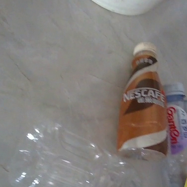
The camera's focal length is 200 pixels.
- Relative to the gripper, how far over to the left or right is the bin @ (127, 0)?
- Looks like 6.1cm right.
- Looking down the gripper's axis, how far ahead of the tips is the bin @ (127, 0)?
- Around 24.7cm to go.
